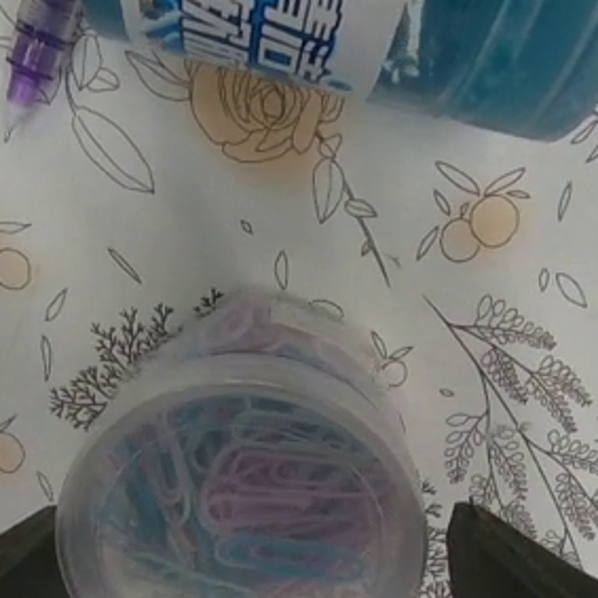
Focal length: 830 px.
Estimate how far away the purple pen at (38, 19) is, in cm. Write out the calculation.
Physical size ≈ 1.0 cm
Opposite edges: (17, 14), (74, 28)
Size in pixels = sqrt((74 - 17)^2 + (28 - 14)^2) = 59 px
Distance = focal length * physical size / size in pixels = 830 * 1.0 / 59 = 14.1 cm
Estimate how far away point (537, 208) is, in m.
0.163
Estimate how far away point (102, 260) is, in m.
0.169
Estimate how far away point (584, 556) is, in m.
0.192
